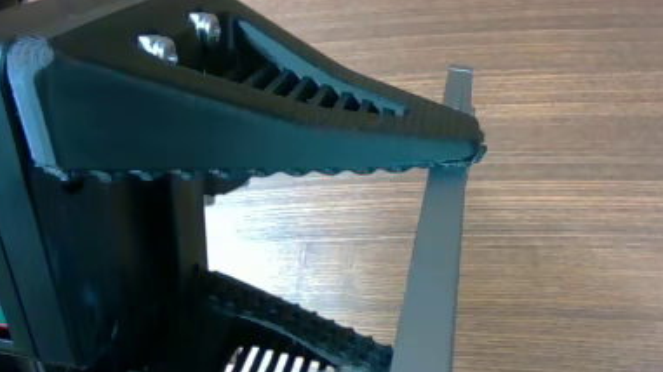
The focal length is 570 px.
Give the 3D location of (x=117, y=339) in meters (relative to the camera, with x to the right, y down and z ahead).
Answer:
(-0.053, 0.039, 0.144)

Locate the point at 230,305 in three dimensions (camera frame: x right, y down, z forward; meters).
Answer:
(-0.031, 0.037, 0.178)

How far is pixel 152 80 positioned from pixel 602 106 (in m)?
0.404

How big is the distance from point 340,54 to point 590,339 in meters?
0.308

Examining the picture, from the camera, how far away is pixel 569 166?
1.334ft

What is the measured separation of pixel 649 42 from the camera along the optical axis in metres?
0.430

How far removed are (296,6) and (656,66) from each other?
316 mm

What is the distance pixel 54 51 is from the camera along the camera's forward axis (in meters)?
0.091

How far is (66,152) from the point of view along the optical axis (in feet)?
0.323

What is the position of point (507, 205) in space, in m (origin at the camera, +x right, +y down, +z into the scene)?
(0.130, 0.015, 0.407)

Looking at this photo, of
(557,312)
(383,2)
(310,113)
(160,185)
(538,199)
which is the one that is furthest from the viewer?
(383,2)

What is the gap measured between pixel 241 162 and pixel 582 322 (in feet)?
1.083

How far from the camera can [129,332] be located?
0.494 ft

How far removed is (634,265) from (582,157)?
0.290 ft

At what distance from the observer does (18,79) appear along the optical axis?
3.66 inches

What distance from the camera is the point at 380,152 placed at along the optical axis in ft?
0.356

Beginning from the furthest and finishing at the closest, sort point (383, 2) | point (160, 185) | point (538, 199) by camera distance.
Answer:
point (383, 2) > point (538, 199) > point (160, 185)

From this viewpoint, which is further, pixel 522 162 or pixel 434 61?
pixel 434 61

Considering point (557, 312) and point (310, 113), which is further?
point (557, 312)

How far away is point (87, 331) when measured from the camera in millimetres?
126

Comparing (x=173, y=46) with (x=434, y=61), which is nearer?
(x=173, y=46)

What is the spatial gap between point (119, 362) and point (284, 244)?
294 millimetres

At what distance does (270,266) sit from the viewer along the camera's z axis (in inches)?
17.20
